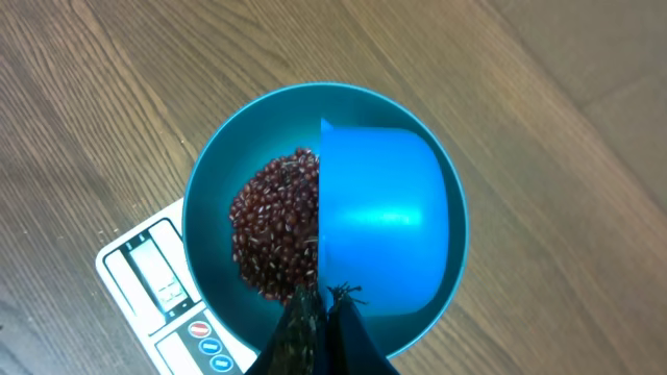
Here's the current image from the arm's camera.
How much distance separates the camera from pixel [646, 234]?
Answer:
Close to 14.0 inches.
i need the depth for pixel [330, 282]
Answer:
4.3 inches from the camera.
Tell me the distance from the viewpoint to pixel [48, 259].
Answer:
Somewhere near 9.9 inches.
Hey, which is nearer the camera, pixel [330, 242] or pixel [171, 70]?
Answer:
pixel [330, 242]
